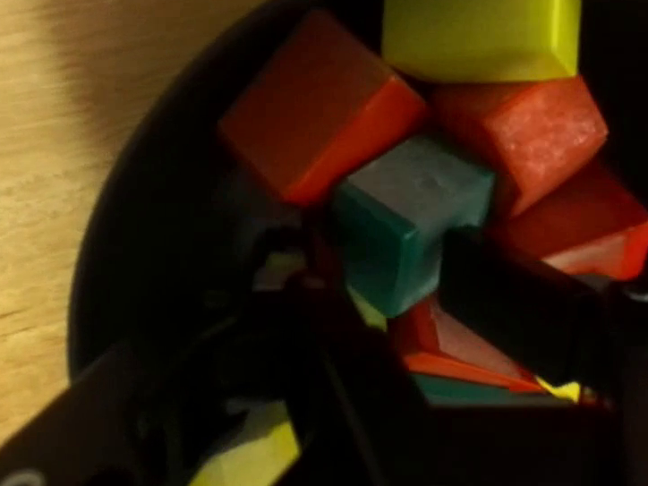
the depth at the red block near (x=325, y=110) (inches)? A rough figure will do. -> 6 inches
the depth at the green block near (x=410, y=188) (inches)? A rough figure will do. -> 6 inches
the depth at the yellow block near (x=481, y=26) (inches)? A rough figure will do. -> 5 inches
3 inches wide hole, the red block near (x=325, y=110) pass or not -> yes
